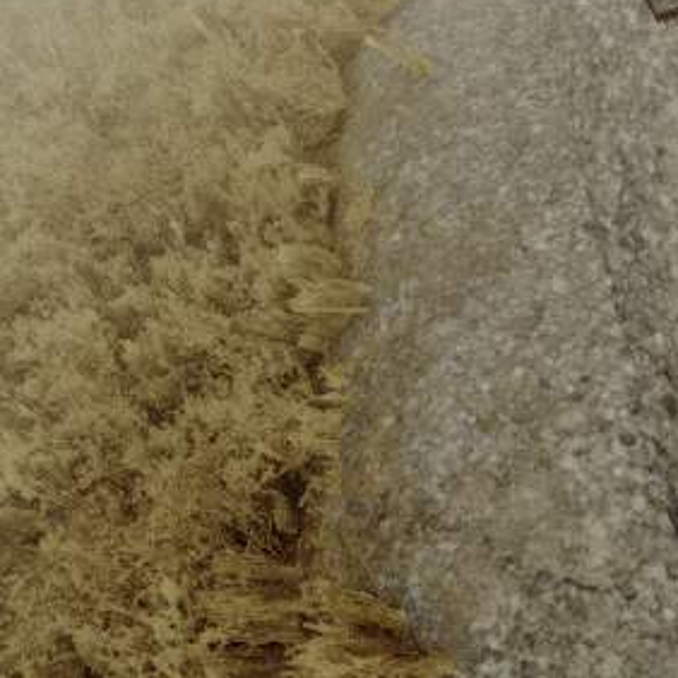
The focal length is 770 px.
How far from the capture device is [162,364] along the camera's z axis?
4177 millimetres

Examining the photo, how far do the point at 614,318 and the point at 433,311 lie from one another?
0.79 m

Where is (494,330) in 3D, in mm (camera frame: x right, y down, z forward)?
(648, -49, 3169)

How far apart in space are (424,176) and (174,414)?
73.0 inches

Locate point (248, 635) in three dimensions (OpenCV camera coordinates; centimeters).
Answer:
(-30, 104, 307)

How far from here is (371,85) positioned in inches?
188

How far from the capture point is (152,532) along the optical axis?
3.29 meters

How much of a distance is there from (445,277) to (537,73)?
54.4 inches

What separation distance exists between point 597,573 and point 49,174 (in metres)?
4.51

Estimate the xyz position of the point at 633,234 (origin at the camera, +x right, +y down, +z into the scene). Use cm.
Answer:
(122, -43, 305)

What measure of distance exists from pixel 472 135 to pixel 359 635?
2394 mm

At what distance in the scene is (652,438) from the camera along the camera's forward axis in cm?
266

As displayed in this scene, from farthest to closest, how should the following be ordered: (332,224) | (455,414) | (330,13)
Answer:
(330,13) → (332,224) → (455,414)

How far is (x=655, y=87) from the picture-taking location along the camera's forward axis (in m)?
3.32

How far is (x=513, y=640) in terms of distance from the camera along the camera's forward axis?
2.55 meters

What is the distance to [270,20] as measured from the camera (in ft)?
17.8

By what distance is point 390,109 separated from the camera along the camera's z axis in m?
4.45

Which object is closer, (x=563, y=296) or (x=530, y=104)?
(x=563, y=296)

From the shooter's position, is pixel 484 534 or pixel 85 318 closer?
pixel 484 534

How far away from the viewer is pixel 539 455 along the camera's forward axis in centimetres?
281

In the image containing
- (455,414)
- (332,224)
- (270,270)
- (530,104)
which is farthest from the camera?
(332,224)

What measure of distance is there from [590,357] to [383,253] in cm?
129

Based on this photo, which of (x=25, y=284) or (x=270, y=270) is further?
(x=25, y=284)
